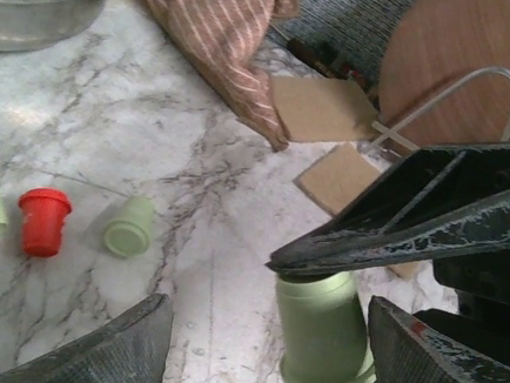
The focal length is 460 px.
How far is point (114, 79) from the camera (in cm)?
46.1
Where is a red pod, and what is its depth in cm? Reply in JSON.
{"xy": [45, 206], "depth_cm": 32.6}
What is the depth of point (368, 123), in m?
0.571
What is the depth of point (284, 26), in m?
0.666
